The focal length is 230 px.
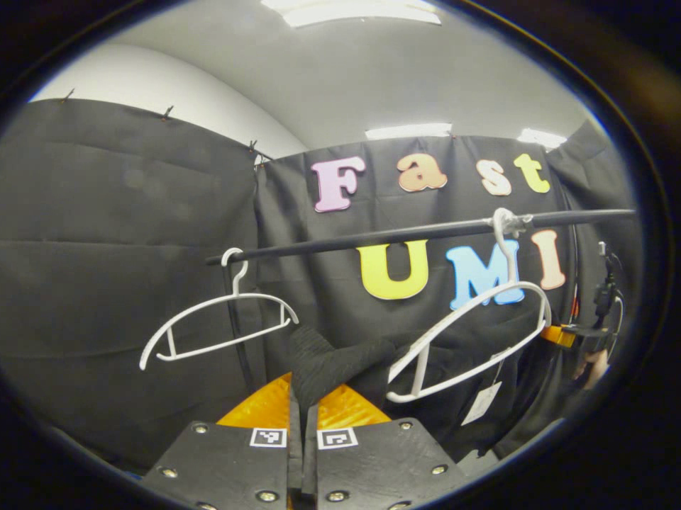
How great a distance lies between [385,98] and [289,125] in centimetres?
134.1

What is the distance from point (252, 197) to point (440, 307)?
3.831ft

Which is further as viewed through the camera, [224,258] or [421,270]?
[421,270]

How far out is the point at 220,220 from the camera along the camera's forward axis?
0.954 metres

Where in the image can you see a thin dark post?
[242,363]

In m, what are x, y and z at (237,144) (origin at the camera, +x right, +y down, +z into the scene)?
(-0.617, -0.811, 1.163)

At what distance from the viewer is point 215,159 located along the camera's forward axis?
98.5 cm

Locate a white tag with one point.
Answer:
(480,401)

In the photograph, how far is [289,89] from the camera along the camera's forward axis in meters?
1.848

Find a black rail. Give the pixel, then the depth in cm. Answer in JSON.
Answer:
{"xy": [386, 235], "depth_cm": 28.2}

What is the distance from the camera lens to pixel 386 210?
105.8 centimetres

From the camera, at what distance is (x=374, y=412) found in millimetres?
82

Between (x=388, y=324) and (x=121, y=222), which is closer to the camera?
(x=121, y=222)

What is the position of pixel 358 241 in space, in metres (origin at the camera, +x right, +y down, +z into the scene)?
(0.024, -0.019, 0.296)

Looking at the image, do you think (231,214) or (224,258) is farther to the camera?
(231,214)

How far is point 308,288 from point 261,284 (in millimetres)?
253

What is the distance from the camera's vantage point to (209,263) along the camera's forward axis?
407mm

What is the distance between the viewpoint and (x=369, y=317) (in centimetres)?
91.1

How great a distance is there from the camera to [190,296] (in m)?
0.720

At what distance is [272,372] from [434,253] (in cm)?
97.7
